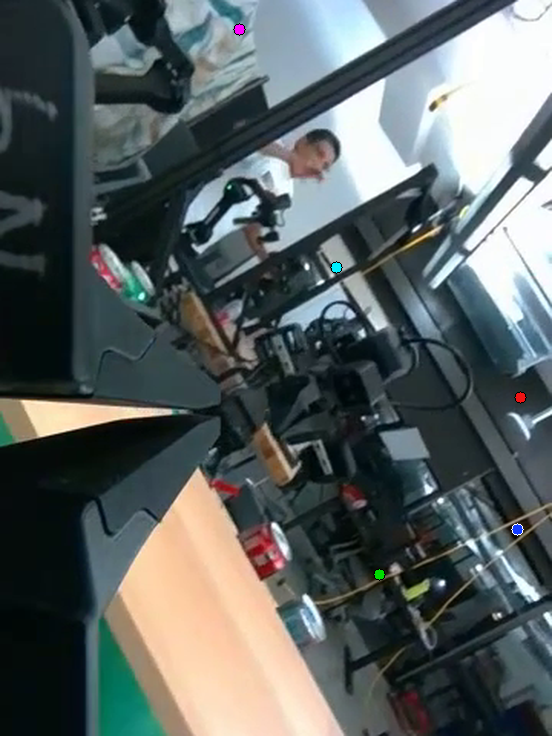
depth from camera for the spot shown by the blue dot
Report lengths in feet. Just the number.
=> 7.1
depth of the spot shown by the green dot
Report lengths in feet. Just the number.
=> 6.2
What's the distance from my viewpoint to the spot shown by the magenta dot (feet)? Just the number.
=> 5.6
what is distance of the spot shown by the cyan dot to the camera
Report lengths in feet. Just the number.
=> 6.6
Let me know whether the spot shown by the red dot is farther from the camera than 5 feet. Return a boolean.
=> True
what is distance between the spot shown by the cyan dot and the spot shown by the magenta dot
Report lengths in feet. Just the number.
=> 3.0
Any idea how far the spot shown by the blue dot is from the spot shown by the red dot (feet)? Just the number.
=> 1.9
